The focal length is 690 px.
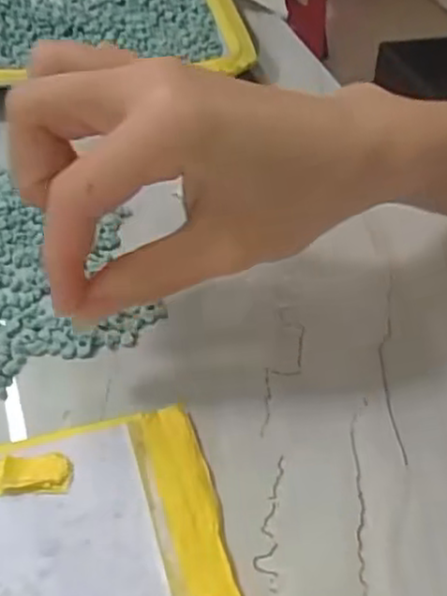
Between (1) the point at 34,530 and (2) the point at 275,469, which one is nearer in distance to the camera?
(1) the point at 34,530

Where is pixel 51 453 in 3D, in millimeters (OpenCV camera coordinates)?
(-56, 51, 224)

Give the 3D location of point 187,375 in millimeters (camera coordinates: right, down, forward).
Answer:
(-13, 29, 257)

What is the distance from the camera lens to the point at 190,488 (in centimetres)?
22.1

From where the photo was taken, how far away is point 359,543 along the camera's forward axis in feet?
0.711

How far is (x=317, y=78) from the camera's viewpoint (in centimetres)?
43.7

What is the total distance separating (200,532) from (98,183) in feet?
0.358

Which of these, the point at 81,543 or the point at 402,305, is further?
the point at 402,305

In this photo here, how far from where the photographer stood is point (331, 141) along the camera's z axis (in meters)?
0.210

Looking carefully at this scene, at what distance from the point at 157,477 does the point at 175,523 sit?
0.016m

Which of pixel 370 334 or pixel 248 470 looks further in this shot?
pixel 370 334

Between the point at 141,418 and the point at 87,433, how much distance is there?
0.019 meters

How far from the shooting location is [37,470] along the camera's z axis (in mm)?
217

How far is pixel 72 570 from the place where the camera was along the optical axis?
7.84 inches

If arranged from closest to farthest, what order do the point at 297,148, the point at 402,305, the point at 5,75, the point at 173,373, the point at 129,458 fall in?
the point at 297,148 → the point at 129,458 → the point at 173,373 → the point at 402,305 → the point at 5,75

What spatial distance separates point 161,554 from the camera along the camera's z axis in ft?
0.672

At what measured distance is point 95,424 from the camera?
23.4 centimetres

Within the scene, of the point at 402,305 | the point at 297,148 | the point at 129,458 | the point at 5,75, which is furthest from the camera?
the point at 5,75

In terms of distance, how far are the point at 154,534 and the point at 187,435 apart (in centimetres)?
3.7

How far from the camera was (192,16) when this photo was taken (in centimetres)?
43.3

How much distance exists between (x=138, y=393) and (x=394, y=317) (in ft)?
0.368

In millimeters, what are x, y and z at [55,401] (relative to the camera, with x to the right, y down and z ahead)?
(-60, 37, 244)

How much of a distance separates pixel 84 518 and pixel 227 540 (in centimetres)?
4.4
